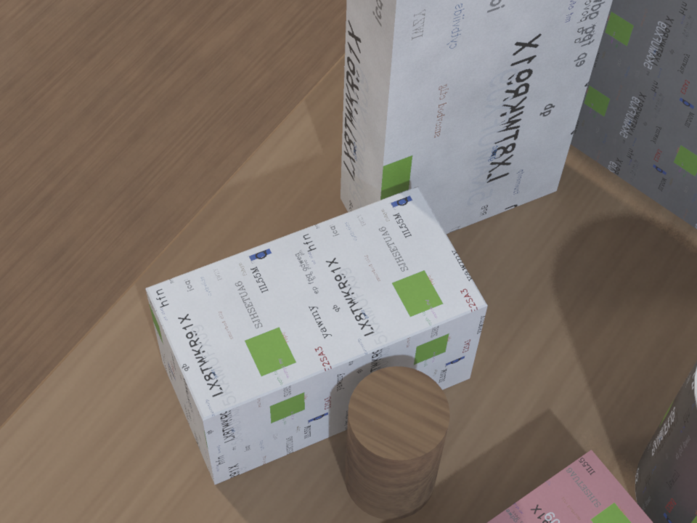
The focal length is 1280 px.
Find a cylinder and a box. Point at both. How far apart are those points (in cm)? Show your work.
Cylinder: at (395, 442), depth ≈ 49.8 cm
Box: at (313, 328), depth ≈ 52.0 cm
Difference across the image ≈ 5.4 cm
Depth difference = 52.0 − 49.8 = 2.2 cm
Total distance = √(difference across the image² + depth difference²) = √(5.4² + 2.2²) = 5.8 cm
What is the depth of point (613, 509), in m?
0.521
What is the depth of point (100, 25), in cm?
153.9
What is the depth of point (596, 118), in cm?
62.8
